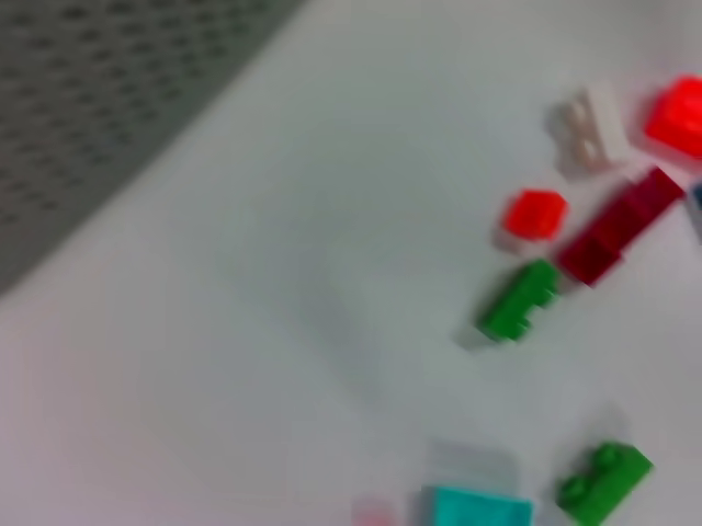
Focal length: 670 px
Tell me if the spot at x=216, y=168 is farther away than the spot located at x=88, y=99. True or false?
true
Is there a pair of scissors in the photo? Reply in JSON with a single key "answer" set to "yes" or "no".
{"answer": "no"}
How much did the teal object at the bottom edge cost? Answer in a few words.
Can't tell from the photo
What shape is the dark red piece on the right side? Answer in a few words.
Long and narrow
